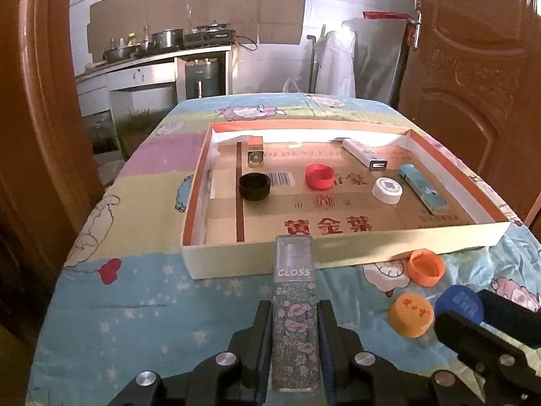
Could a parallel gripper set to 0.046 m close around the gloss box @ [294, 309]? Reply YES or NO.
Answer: YES.
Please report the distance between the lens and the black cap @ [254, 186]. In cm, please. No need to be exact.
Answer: Approx. 24 cm.
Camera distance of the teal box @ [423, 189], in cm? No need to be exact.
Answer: Approx. 26 cm.
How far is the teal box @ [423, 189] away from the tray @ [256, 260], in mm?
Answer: Approx. 200 mm.
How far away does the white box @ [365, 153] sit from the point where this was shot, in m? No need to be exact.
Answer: Approx. 0.30 m.
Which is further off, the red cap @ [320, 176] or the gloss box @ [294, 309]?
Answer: The red cap.
